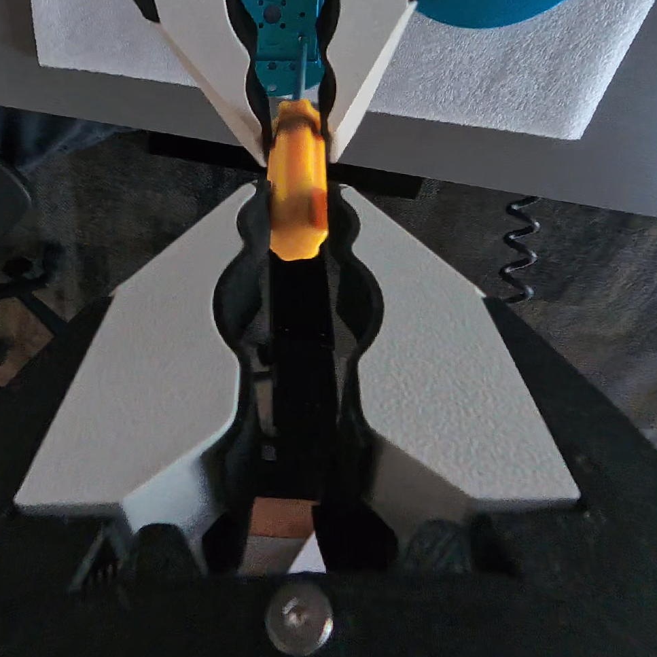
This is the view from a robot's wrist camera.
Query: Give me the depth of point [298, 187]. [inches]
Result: It's 5.7 in away.
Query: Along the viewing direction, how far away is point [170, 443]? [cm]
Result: The camera is 7.3 cm from point [170, 443].
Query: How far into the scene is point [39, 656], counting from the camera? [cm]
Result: It's roughly 5.3 cm from the lens.
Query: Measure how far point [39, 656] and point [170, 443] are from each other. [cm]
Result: roughly 2.5 cm
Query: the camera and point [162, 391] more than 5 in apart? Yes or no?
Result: No.
